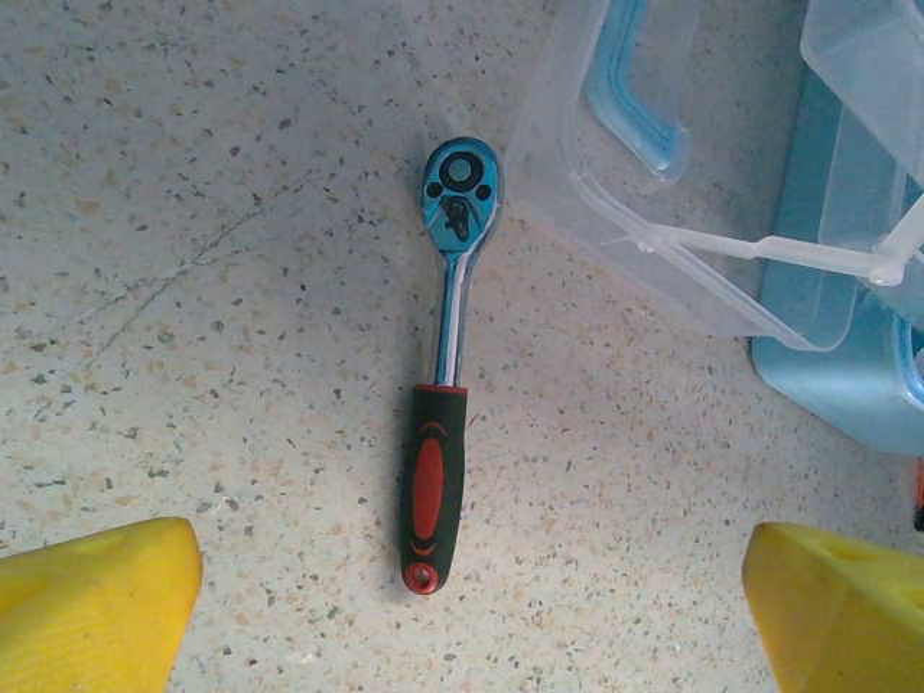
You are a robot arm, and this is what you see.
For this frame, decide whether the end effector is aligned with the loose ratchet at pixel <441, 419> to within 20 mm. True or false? false
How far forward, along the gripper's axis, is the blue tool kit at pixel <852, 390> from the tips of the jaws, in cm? about 15.4 cm
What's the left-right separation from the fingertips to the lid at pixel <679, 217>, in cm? right by 9.8 cm
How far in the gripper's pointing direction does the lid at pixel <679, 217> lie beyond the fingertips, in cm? about 19.9 cm
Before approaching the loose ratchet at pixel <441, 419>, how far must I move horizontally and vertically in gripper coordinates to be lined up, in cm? left by 0.9 cm, down by 2.9 cm
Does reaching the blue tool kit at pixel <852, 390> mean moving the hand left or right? right
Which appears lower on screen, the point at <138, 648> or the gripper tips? the point at <138, 648>
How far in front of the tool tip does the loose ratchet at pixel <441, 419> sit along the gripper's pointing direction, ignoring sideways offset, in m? about 0.081 m
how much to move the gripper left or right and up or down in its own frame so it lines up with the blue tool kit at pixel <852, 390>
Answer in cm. right by 17.5 cm, down by 6.1 cm
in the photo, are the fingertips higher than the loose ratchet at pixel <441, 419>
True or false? false
